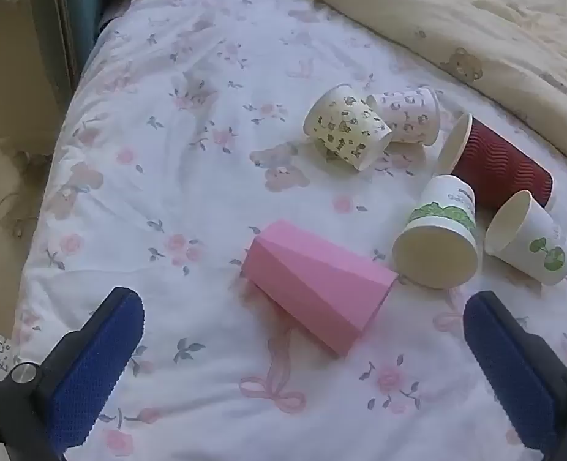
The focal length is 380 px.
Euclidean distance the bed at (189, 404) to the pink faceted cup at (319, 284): 11.9 centimeters
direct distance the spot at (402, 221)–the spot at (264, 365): 18.6 centimeters
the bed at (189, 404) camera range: 22.7 centimeters
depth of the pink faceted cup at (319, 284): 23.8 centimeters
